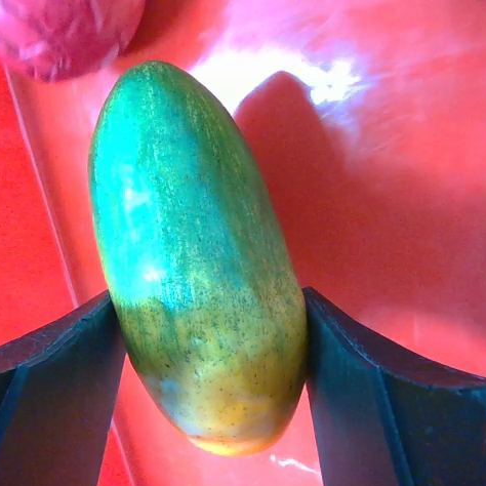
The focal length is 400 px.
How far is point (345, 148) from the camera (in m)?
0.142
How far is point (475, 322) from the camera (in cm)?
14.0
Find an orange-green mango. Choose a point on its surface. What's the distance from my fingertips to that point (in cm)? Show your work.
Where the fingertips would meet: pixel (213, 294), depth ≈ 14.9 cm
Orange-green mango: pixel (193, 235), depth ≈ 10.1 cm
Forward = object depth - fingertip depth = 10.1 - 14.9 = -4.8 cm
Right of the fingertips ≈ -0.3 cm
Down from the fingertips ≈ -2.1 cm
Distance = sqrt(forward^2 + right^2 + down^2) = sqrt((-4.8)^2 + (-0.3)^2 + (-2.1)^2) = 5.2 cm
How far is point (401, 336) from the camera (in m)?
0.155
